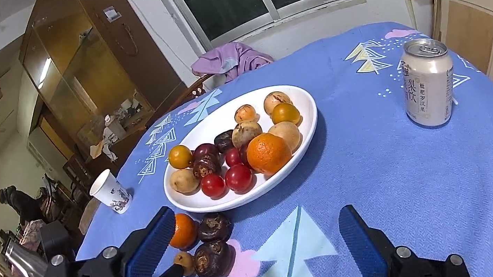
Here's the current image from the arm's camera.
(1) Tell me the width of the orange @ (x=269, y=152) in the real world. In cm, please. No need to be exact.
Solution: 4 cm
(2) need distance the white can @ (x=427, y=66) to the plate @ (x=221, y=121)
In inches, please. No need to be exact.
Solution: 14 in
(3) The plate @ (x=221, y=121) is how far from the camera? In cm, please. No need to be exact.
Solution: 41 cm
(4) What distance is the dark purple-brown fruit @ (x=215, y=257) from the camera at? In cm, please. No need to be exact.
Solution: 19 cm
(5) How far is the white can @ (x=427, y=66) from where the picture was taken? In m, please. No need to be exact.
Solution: 0.15 m
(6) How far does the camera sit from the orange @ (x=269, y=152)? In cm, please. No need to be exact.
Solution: 21 cm
